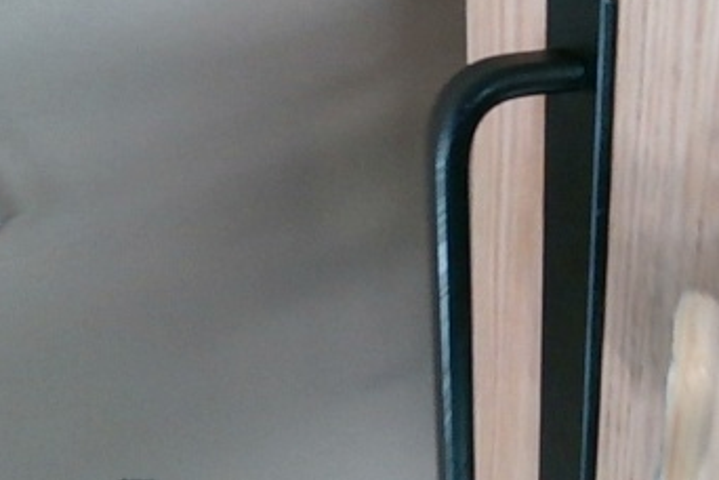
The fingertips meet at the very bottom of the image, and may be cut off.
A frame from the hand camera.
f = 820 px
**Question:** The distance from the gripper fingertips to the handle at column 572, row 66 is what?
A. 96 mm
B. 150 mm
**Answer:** A. 96 mm

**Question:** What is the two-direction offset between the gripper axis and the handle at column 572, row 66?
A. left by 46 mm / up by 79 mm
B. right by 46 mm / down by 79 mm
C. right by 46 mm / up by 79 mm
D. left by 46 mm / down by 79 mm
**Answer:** C. right by 46 mm / up by 79 mm

